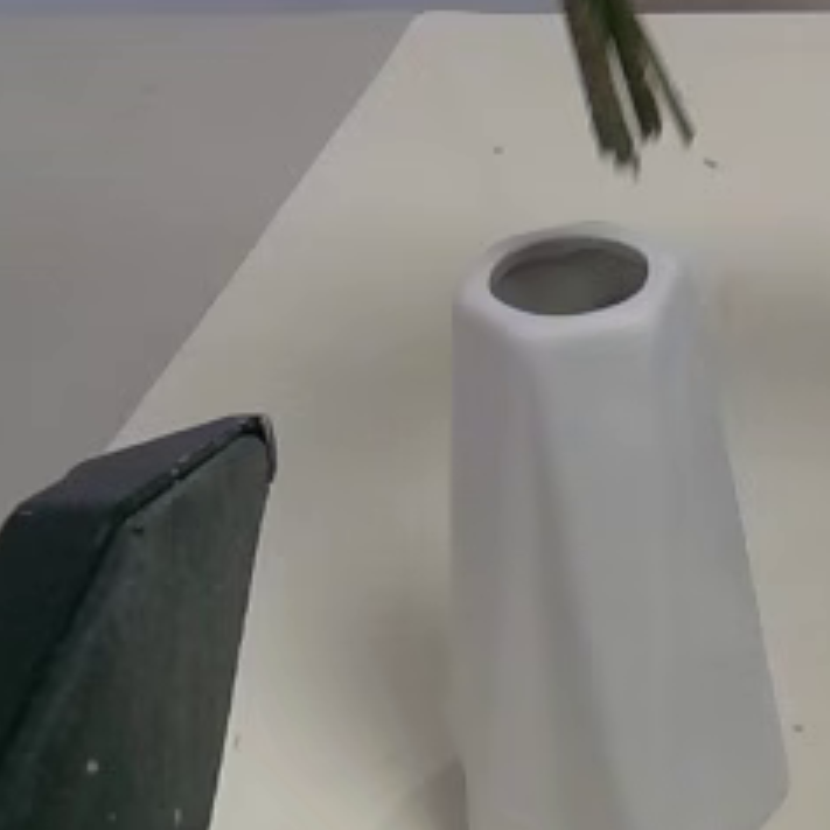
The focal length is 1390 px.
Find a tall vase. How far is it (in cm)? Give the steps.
Location: (611, 674)
Edges: (456, 589), (743, 548)
Size in pixels = √((743 − 456)² + (589 − 548)²) = 290 px
Actual size ≈ 6.1 cm
Depth = focal length × actual size / size in pixels = 1390 × 6.1 / 290 = 29.2 cm
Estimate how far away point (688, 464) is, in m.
0.273
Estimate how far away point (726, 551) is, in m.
0.289
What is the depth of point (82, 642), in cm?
6.9
